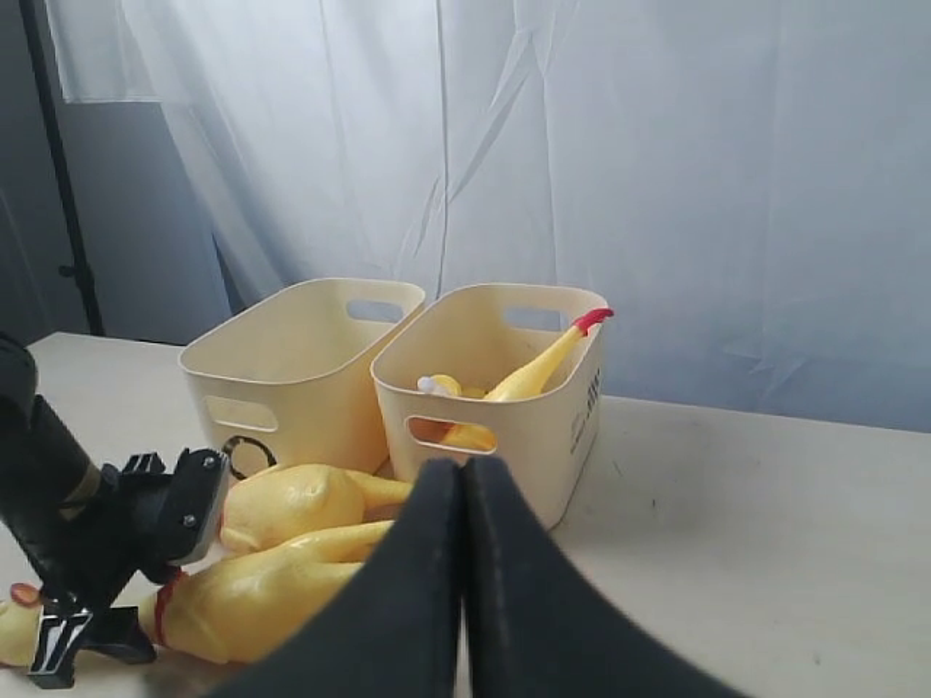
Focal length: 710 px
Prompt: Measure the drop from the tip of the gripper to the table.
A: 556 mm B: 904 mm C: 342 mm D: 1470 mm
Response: C: 342 mm

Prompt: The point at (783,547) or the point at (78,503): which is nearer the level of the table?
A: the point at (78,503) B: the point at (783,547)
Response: B: the point at (783,547)

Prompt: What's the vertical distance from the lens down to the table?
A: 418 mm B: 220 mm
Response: A: 418 mm

